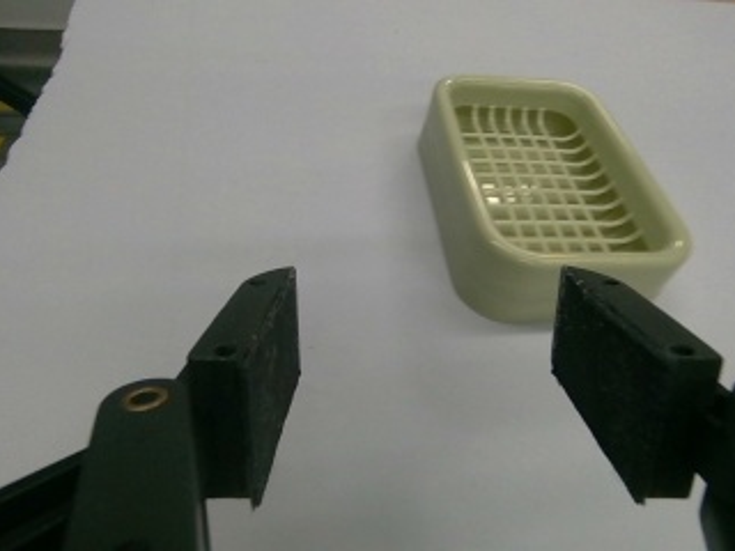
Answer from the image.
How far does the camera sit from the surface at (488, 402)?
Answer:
about 0.171 m
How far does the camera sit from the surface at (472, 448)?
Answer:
about 0.160 m
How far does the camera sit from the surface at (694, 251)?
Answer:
about 0.229 m
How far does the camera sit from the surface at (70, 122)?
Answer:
about 0.237 m
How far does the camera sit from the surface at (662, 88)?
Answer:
about 0.328 m
